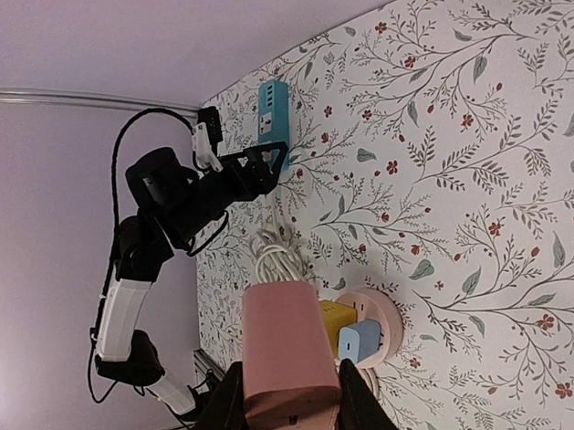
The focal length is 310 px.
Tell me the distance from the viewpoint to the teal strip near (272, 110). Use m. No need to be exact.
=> about 0.50 m
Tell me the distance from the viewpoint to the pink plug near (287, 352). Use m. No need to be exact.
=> about 0.08 m
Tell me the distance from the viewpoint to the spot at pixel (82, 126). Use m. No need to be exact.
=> about 0.67 m
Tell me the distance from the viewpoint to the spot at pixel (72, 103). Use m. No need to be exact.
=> about 0.64 m
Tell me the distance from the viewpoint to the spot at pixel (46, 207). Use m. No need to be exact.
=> about 0.62 m
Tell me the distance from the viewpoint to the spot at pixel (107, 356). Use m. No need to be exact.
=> about 0.41 m
